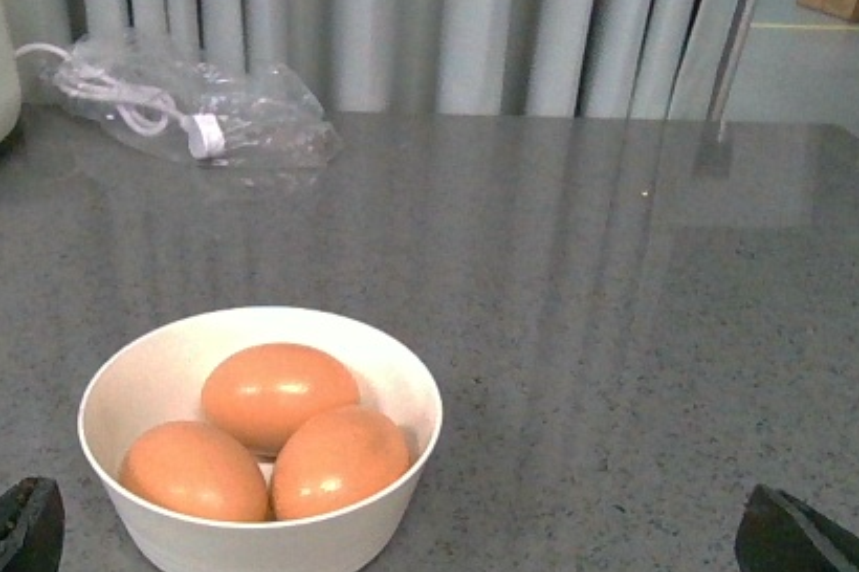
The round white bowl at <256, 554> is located 14.6 cm from the end effector's fingertips.
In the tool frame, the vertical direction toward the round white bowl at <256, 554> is down.
